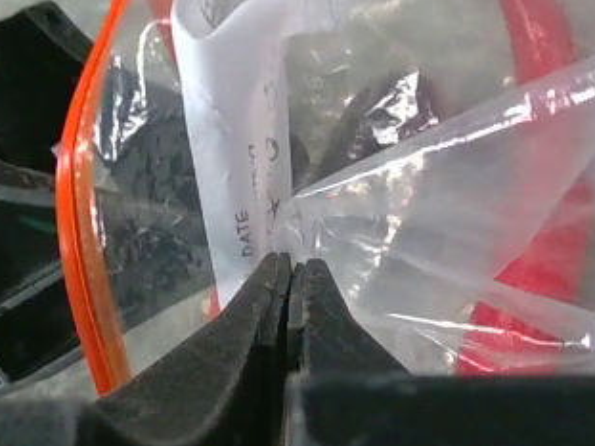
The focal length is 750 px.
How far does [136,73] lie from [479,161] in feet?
0.315

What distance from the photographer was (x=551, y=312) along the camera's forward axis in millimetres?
206

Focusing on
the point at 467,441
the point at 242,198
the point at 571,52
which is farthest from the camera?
the point at 571,52

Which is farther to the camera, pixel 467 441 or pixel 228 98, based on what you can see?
pixel 228 98

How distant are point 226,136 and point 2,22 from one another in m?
0.116

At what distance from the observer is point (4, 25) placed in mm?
260

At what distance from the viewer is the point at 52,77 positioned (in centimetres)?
25.6

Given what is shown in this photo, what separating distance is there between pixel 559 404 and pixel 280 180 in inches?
6.58

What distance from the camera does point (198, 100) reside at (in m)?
0.198

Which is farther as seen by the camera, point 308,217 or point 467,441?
point 308,217

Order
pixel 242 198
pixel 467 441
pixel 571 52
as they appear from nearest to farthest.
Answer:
pixel 467 441 → pixel 242 198 → pixel 571 52

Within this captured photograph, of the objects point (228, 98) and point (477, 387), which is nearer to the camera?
point (477, 387)

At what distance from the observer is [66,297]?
21.8 centimetres

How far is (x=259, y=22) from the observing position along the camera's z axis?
20.9cm

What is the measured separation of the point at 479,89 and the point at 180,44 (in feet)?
0.316

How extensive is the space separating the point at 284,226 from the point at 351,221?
0.018m

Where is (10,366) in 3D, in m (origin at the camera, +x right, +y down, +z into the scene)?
(-0.079, 0.039, 0.212)

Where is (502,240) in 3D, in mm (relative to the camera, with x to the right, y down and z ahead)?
(57, 5, 208)

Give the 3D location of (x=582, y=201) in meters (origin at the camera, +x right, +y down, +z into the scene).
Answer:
(0.083, -0.006, 0.215)

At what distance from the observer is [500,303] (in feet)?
0.679

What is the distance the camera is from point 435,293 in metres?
0.207

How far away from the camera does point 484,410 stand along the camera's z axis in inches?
1.50

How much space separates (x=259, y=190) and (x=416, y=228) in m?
0.044
